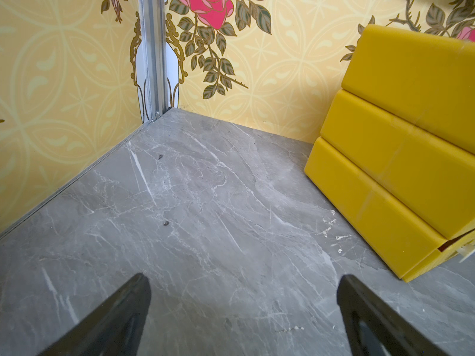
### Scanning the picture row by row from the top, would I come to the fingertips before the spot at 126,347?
Yes.

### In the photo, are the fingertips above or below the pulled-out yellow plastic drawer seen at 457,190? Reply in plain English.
In the photo, the fingertips are below the pulled-out yellow plastic drawer seen at 457,190.

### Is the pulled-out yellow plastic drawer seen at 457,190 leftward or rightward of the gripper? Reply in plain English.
With respect to the fingers, the pulled-out yellow plastic drawer seen at 457,190 is located on the right.

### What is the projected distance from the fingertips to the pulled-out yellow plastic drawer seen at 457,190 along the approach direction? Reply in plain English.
In the pointing direction, the distance still to close between the jaws and the pulled-out yellow plastic drawer seen at 457,190 is 94mm.

